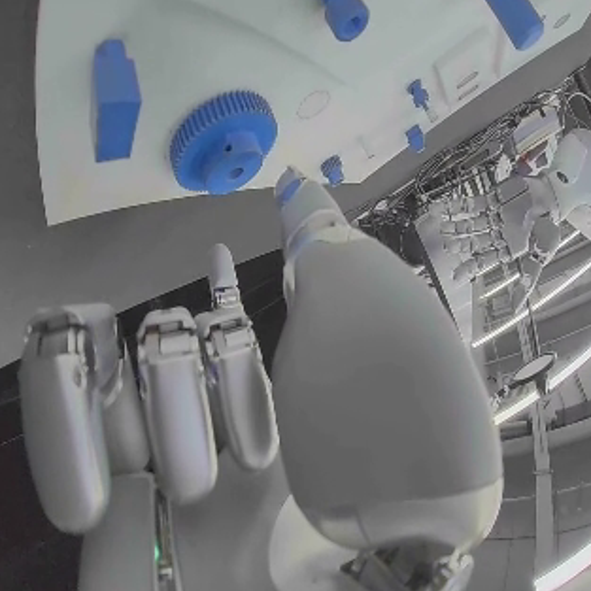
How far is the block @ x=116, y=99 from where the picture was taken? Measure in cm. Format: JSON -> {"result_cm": 4.9}
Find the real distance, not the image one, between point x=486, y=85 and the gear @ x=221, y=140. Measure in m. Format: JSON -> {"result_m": 0.309}
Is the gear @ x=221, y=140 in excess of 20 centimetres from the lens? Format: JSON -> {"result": false}
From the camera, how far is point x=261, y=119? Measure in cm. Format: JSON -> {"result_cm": 11.6}
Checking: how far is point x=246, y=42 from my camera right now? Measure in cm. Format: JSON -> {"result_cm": 8.0}
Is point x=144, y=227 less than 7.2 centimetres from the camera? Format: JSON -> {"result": false}
